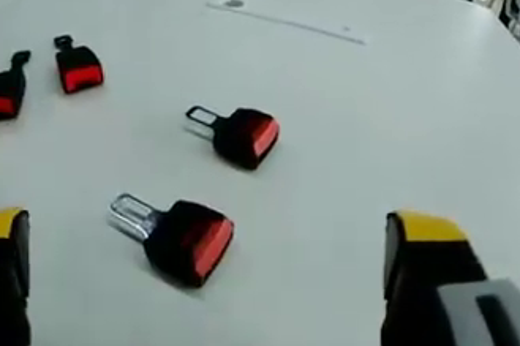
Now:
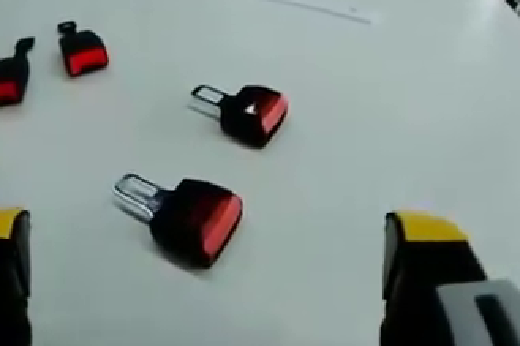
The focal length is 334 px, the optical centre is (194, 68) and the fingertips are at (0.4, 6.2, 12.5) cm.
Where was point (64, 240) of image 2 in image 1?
[61, 255]
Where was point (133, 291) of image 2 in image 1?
[127, 308]
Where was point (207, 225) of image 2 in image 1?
[199, 247]
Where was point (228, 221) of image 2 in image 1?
[219, 244]
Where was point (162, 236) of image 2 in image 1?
[155, 256]
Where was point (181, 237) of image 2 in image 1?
[174, 258]
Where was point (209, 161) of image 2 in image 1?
[202, 183]
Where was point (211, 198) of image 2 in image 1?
[202, 220]
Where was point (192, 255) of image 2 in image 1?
[184, 275]
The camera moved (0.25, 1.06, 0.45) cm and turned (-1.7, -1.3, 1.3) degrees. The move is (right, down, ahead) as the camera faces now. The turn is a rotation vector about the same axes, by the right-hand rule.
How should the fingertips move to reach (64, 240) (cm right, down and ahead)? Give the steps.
In image 1: (61, 255)
Lens distortion: too large to triangulate
Estimated depth ≈ 19.5 cm
Right of the camera ≈ -8.9 cm
Down from the camera ≈ 11.8 cm
From the fingertips = (right, down, depth) − fingertips = (-8.9, 11.8, 19.5) − (0.4, 6.2, 12.5) = (-9.3, 5.6, 7.0) cm
Between the fingers? no
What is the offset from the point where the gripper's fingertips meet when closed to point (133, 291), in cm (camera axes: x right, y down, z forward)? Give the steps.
In image 1: (127, 308)
Lens distortion: too large to triangulate
Estimated depth ≈ 16.8 cm
Right of the camera ≈ -3.7 cm
Down from the camera ≈ 13.6 cm
From the fingertips = (right, down, depth) − fingertips = (-3.7, 13.6, 16.8) − (0.4, 6.2, 12.5) = (-4.1, 7.4, 4.3) cm
Between the fingers? no
